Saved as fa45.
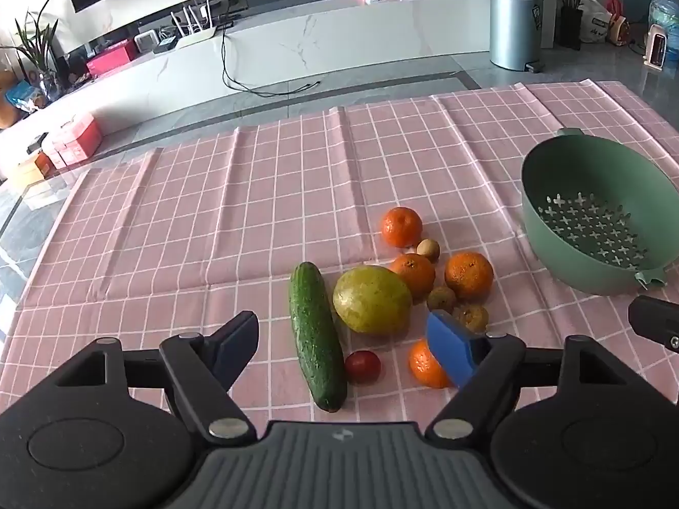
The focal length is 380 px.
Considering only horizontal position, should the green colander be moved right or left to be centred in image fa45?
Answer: left
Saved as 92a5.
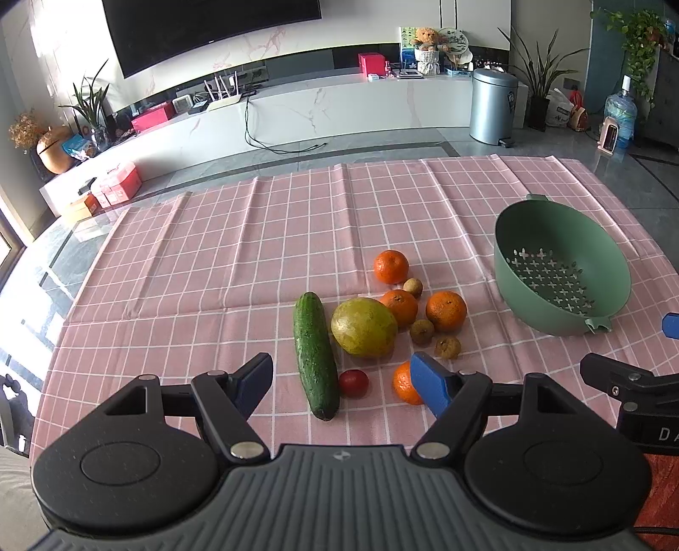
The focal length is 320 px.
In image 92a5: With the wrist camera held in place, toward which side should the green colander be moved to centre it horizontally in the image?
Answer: left
